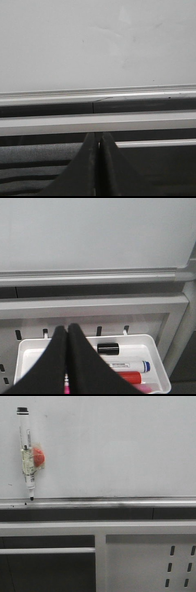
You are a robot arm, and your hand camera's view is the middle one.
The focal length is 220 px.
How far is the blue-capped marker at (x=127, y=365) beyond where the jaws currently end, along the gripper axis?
about 15.1 cm
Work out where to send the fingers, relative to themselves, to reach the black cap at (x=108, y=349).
right by 6.2 cm, then down by 14.0 cm, then forward by 17.4 cm
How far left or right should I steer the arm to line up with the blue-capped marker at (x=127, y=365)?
right by 8.5 cm
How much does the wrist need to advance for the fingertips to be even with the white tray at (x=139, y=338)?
about 18.6 cm
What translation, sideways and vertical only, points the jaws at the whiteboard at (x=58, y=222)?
left by 0.9 cm, then up by 4.9 cm
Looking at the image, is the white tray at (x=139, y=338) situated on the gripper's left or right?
right
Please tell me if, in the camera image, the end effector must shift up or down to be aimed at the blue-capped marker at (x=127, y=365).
down
